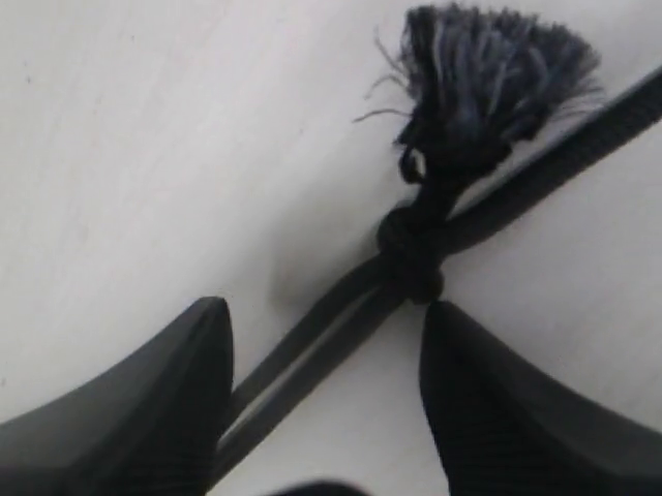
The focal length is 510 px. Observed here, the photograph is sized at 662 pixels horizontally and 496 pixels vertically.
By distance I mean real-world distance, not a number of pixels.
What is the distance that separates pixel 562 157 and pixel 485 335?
1.74 inches

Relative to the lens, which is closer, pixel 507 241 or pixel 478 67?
pixel 478 67

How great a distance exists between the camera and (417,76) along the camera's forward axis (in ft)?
0.371

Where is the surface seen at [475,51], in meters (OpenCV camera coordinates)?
(0.030, -0.036, 0.105)

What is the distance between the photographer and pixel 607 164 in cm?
11.6

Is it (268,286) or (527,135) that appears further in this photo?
(268,286)

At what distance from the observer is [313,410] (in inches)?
6.35

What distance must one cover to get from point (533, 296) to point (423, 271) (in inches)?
1.11

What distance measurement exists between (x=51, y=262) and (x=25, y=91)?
5.9 centimetres

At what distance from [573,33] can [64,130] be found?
150 millimetres

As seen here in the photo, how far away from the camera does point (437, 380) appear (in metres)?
0.119

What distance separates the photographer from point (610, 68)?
0.364 ft

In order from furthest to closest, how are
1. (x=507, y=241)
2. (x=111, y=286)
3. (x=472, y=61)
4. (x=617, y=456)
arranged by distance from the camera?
(x=111, y=286), (x=507, y=241), (x=472, y=61), (x=617, y=456)

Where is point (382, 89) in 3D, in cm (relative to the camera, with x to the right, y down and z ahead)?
(1.3, -3.4, 12.9)

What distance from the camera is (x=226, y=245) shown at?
157 mm

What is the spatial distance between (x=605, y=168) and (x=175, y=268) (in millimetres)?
126

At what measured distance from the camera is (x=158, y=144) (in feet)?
0.512

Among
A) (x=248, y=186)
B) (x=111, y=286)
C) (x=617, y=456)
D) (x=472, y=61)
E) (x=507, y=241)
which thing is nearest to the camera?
(x=617, y=456)

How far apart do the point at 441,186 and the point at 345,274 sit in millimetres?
39

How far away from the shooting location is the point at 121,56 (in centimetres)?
15.3

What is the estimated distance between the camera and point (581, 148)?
0.114 metres

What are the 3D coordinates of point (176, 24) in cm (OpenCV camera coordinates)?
(-4.3, -5.6, 14.4)

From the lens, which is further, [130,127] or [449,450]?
[130,127]
